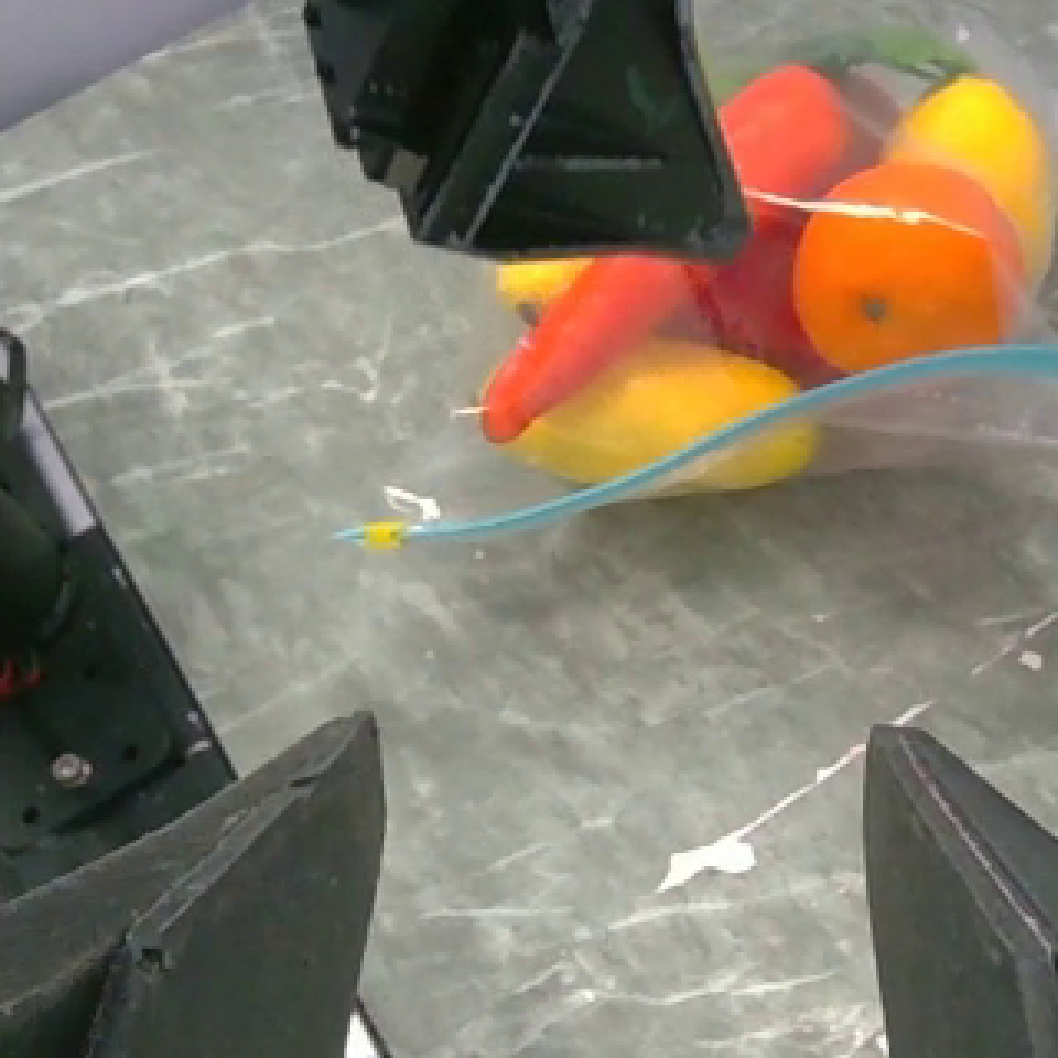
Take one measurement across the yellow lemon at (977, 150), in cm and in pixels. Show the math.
Physical span ≈ 6.6 cm
Edges: (920, 100), (1056, 220)
Span in the image = sqrt((1056 - 920)^2 + (220 - 100)^2) = 181 px
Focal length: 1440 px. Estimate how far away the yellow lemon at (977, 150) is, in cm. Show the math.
Depth = focal length * physical span / span in the image = 1440 * 6.6 / 181 = 52.5 cm
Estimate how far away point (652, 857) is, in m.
0.487
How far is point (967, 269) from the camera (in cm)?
46.7
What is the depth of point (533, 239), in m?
0.301
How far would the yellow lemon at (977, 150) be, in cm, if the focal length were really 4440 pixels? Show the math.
Depth = focal length * physical span / span in the image = 4440 * 6.6 / 181 = 161.9 cm
